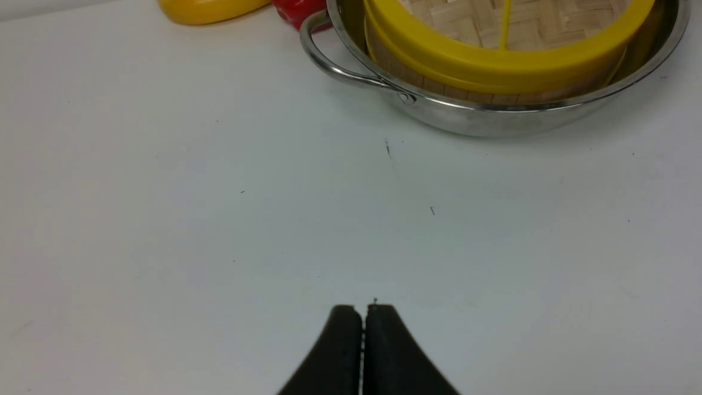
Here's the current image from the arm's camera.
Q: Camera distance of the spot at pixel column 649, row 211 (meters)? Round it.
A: 0.40 m
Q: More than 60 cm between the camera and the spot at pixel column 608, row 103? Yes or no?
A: No
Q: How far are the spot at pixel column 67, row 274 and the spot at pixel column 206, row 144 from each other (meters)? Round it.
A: 0.15 m
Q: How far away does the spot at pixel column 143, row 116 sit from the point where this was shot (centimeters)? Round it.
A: 48 cm
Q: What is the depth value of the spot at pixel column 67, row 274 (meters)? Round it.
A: 0.39 m
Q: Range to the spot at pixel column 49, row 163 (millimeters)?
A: 454 mm
